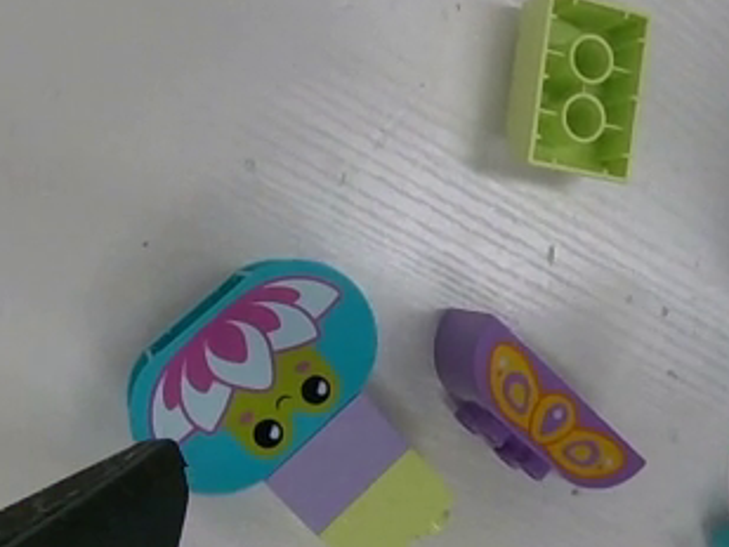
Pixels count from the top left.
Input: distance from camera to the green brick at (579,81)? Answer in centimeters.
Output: The camera is 25.1 cm from the green brick at (579,81).
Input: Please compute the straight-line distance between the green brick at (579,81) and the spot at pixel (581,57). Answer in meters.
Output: 0.011 m
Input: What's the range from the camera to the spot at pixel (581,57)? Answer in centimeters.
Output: I'd say 25.8 cm.
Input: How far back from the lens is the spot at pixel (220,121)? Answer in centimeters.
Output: Close to 24.8 cm.
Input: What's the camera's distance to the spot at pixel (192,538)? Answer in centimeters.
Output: About 24.6 cm.
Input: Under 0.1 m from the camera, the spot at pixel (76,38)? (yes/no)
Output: no
